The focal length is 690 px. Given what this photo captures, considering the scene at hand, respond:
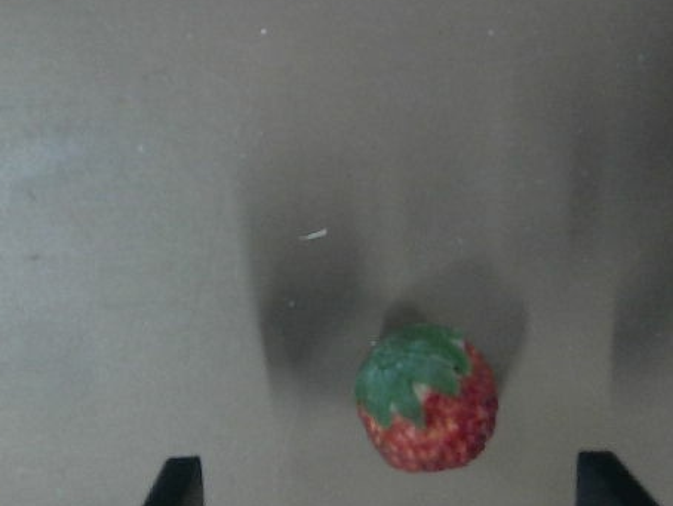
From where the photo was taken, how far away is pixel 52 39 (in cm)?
14.1

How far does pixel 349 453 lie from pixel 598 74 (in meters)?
0.112

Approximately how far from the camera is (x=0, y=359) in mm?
167

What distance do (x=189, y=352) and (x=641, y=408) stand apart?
118 millimetres

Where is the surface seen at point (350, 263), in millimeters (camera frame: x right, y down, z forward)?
(3, 2, 163)

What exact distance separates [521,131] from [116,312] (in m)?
0.103

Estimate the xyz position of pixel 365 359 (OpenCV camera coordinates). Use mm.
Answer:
(7, 25, 161)

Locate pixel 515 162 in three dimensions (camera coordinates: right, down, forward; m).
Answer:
(0.041, -0.021, 0.156)

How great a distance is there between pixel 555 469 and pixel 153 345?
11.2 cm

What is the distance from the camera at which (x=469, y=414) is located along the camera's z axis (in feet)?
0.487

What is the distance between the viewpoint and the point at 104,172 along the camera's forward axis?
15.2cm

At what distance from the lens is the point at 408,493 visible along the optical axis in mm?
189

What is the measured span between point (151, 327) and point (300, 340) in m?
0.036

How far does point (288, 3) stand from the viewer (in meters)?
0.141

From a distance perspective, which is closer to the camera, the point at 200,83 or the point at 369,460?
the point at 200,83

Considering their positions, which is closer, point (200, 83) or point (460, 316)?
point (200, 83)

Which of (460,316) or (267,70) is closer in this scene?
(267,70)

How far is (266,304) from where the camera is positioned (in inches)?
6.54

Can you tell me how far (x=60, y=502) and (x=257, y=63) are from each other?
126 millimetres

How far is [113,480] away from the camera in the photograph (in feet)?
0.597

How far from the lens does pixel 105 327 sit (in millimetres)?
166
